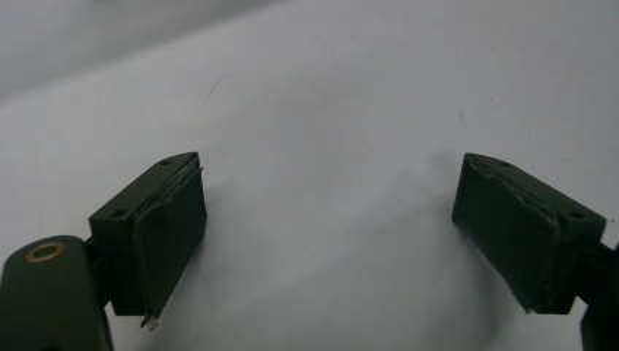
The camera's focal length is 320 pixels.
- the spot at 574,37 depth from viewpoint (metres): 0.143
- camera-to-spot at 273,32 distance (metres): 0.140
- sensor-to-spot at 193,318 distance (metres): 0.091
